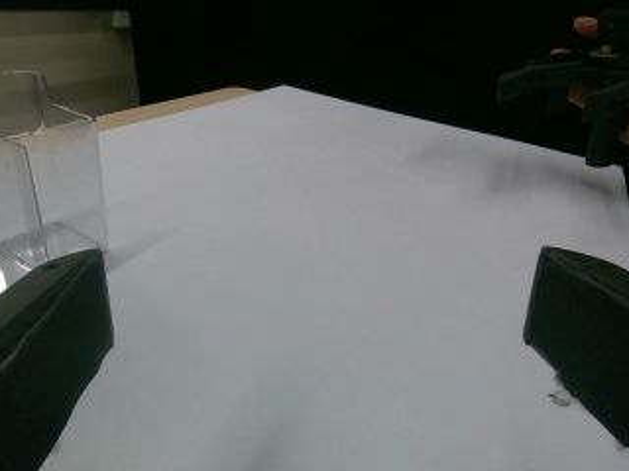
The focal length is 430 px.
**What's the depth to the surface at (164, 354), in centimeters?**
About 20.1 cm from the camera.

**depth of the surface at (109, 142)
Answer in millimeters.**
About 415 mm from the camera.

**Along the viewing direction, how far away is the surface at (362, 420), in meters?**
Around 0.189 m.

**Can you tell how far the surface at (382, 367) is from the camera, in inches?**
Somewhere near 8.6 in.

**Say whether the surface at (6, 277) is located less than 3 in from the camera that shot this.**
no

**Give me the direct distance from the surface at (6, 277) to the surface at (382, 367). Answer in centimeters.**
Best guess: 19.6 cm.

